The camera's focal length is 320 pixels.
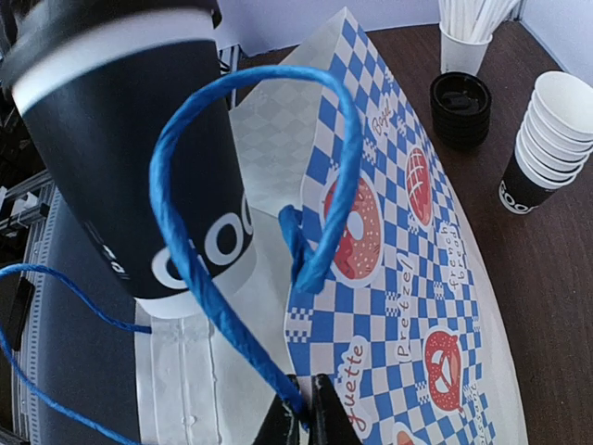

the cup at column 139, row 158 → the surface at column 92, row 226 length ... 0.03 m
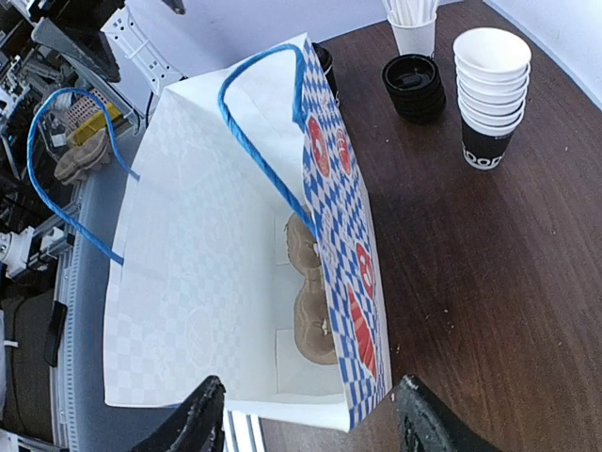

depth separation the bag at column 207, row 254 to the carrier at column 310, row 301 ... 0.09 m
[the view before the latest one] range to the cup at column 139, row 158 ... 0.08 m
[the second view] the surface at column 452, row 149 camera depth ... 0.45 m
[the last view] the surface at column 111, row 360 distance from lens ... 0.17 m
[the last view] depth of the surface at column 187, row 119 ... 0.31 m
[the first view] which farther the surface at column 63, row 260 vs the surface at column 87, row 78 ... the surface at column 63, row 260
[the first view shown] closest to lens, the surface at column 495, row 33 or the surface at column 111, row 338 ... the surface at column 111, row 338
